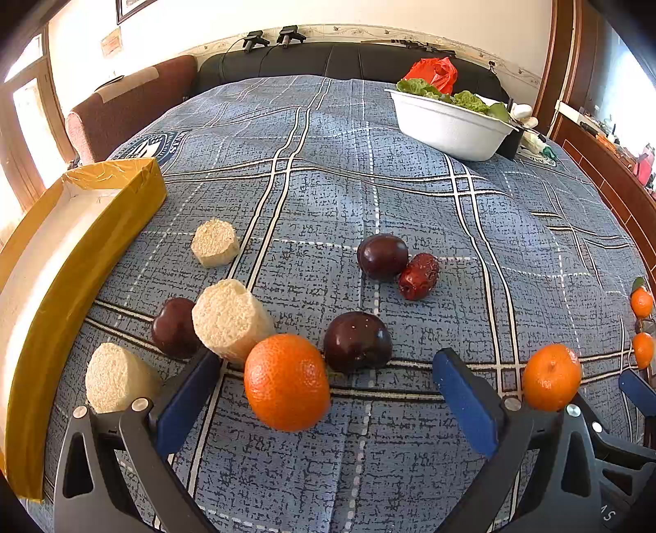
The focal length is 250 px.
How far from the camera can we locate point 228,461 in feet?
0.27

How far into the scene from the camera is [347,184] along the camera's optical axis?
0.18 m

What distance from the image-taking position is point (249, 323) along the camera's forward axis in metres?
0.09

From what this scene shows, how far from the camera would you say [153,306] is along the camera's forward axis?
12.8 centimetres

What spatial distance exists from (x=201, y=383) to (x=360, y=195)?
0.15 meters

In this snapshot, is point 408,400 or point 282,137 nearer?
point 408,400

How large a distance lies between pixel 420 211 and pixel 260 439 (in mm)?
173

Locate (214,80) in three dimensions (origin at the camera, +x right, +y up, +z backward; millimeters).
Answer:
(-667, 1158, -1042)

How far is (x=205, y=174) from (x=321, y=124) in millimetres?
138

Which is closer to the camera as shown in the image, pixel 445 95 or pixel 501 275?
pixel 501 275

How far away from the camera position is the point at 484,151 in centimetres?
19.1

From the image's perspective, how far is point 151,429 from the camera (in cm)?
5.3

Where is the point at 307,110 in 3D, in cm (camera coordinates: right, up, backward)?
(-2.4, 20.3, -26.2)

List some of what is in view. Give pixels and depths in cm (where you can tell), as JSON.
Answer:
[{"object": "wrinkled red date", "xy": [419, 275], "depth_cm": 12.2}, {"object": "pale sponge-like cylinder", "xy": [229, 320], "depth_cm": 9.2}, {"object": "blue checked cloth", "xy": [369, 184], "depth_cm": 18.6}, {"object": "mandarin", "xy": [287, 382], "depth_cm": 7.4}, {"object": "dark plum", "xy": [356, 341], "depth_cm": 9.9}, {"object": "yellow cardboard box", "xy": [78, 254]}]

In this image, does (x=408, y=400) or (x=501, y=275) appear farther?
(x=501, y=275)

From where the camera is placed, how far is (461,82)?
891 mm

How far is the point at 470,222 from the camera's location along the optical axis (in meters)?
0.17

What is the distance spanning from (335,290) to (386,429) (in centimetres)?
7.6
